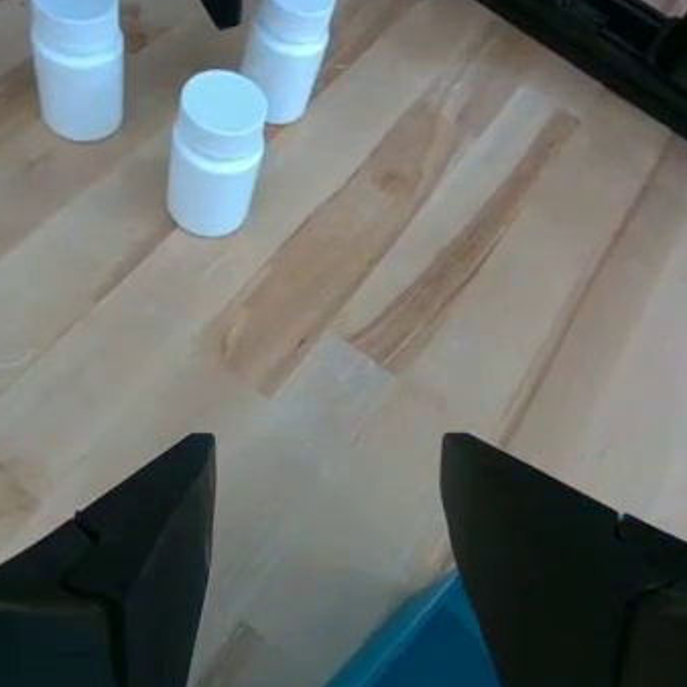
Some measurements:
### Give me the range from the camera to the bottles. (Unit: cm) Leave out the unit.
27.0

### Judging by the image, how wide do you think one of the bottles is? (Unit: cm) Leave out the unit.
3.9

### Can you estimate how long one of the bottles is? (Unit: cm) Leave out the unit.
7.7

